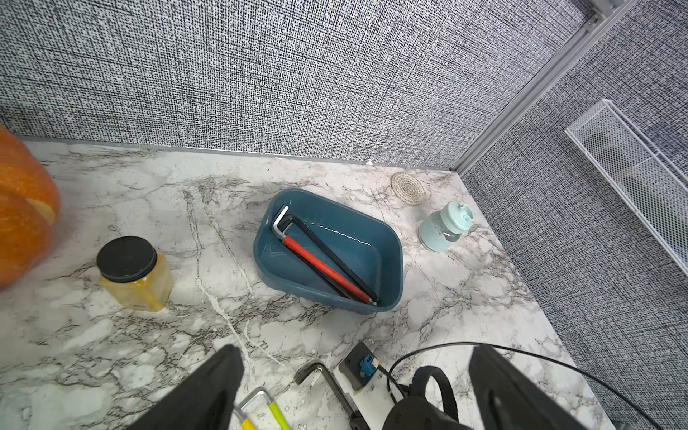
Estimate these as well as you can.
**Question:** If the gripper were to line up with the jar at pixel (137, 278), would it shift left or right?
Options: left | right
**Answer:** left

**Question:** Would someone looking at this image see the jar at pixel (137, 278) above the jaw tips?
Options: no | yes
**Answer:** yes

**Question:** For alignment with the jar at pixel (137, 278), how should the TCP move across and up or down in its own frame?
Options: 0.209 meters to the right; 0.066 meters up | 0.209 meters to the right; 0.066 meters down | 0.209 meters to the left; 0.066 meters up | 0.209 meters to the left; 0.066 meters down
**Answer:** 0.209 meters to the left; 0.066 meters down

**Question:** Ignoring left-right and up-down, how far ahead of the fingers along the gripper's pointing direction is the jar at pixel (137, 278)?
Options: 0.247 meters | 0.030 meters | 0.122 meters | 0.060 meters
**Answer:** 0.122 meters

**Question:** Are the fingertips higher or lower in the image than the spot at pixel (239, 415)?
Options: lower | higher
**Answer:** higher

